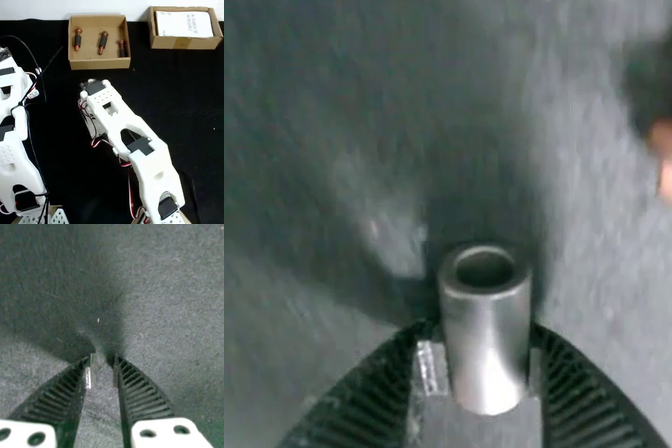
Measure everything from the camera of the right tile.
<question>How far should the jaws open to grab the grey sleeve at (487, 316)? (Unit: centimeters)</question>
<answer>1.9 centimeters</answer>
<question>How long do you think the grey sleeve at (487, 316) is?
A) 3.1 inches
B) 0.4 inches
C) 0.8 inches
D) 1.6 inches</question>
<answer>D</answer>
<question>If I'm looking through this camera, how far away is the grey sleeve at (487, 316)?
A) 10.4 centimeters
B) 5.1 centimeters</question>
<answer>A</answer>
